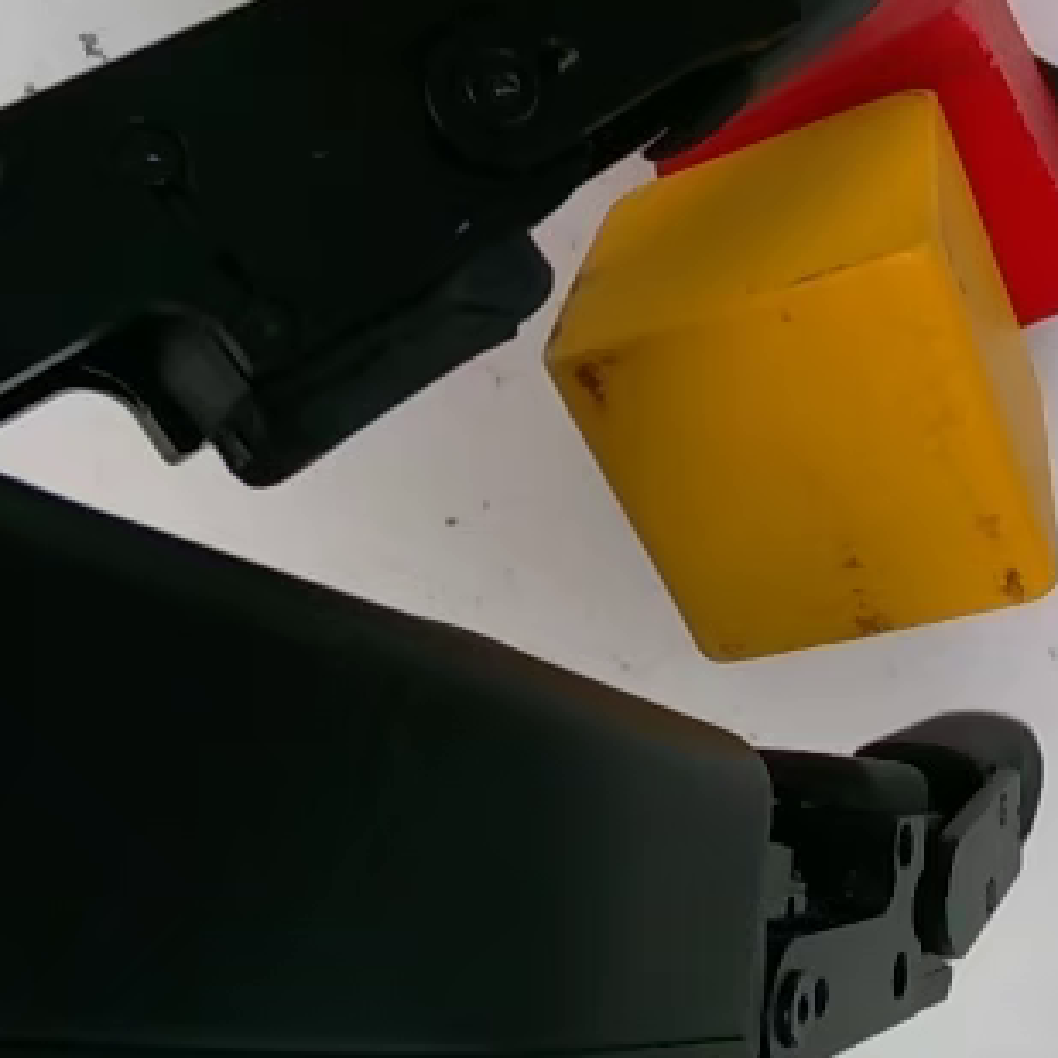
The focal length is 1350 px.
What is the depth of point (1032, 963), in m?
0.35
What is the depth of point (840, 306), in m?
0.14
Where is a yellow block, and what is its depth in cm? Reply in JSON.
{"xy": [785, 354], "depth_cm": 14.5}
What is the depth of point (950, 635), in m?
0.29
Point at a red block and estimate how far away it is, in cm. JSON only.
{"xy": [946, 35], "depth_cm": 17.0}
